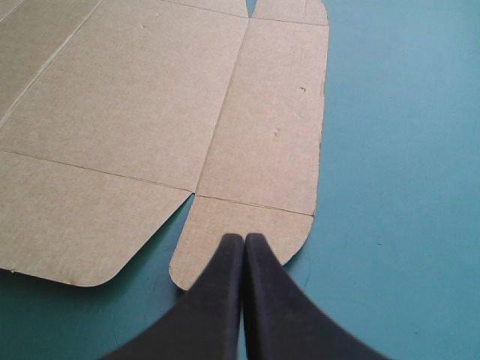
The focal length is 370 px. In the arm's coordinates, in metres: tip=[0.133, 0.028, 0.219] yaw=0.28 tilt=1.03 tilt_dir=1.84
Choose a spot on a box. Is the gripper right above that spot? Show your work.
Box: at (151, 98)
Going straight down, the gripper lands at: (233, 353)
Offset right in the picture ~ -0.085 m
Offset up in the picture ~ 0.221 m
Picture right, in the arm's axes = (cos(yaw), sin(yaw)) = (cos(0.28), sin(0.28)) = (0.961, 0.276)
Picture up, in the arm's axes = (-sin(yaw), cos(yaw)) = (-0.276, 0.961)
Move = offset right * picture right + offset up * picture up = -0.085 * (0.961, 0.276) + 0.221 * (-0.276, 0.961) = (-0.143, 0.189) m
Target = tip + move = (0.133, 0.028) + (-0.143, 0.189) = (-0.010, 0.217) m
Distance to move = sqrt((-0.143)**2 + 0.189**2) = 0.237 m
Lined up (within 0.02 m)? 0.237 >= 0.02, so no
